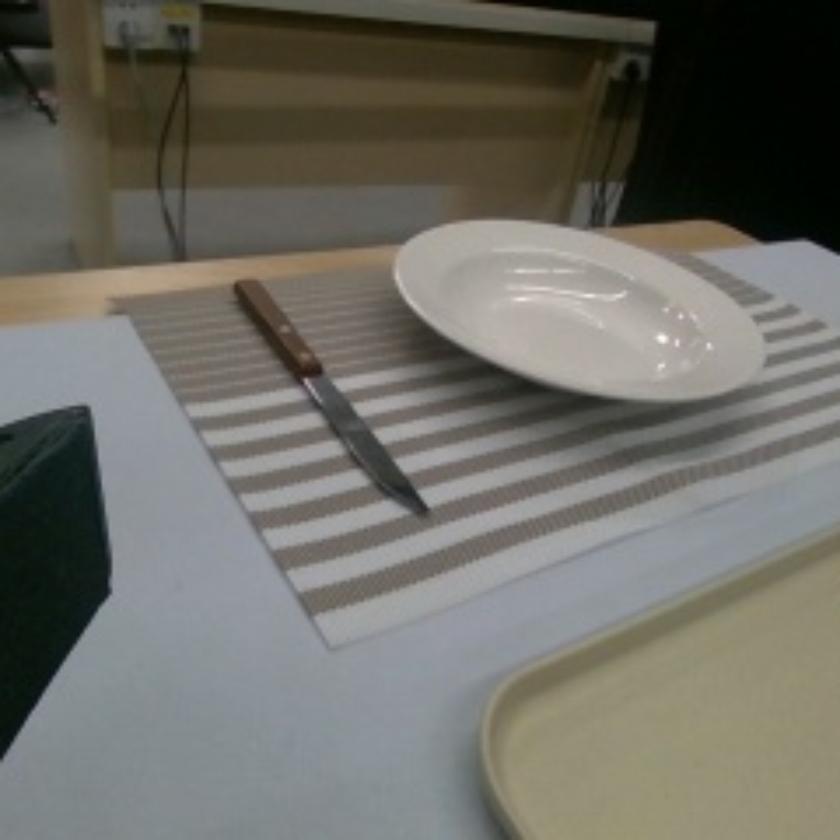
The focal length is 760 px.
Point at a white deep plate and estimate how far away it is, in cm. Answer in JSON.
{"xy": [575, 306], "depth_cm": 48.8}
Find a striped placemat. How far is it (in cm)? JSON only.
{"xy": [533, 474], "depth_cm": 35.1}
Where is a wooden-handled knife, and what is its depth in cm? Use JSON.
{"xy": [334, 397], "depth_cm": 37.2}
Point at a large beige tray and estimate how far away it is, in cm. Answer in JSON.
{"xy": [778, 719], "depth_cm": 25.6}
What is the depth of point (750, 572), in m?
0.296
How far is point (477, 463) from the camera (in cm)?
35.1
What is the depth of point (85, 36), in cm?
132.1
